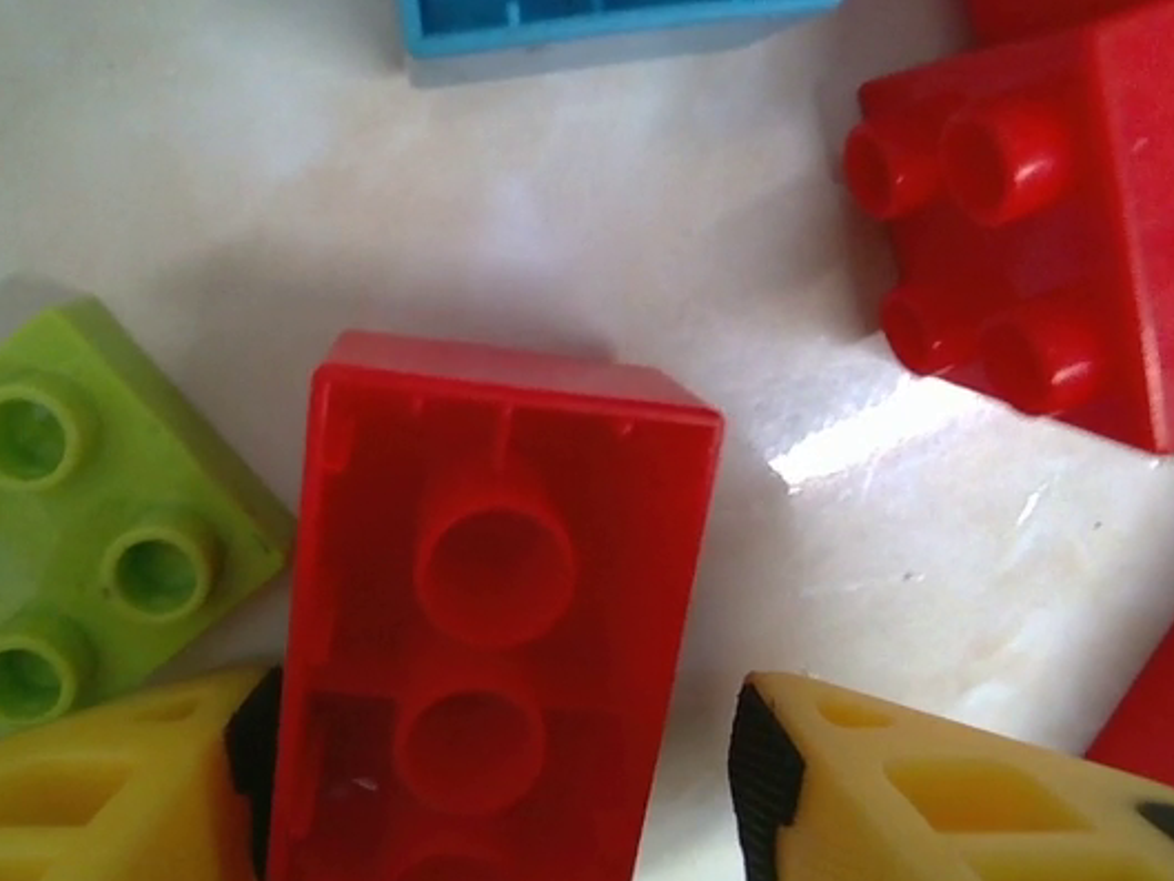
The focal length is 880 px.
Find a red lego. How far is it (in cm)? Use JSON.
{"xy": [507, 502], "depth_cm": 6.7}
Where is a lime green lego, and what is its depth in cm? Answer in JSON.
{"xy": [58, 524], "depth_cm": 8.2}
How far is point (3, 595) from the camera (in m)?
0.082
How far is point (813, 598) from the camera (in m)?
0.098
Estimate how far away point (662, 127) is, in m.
0.086
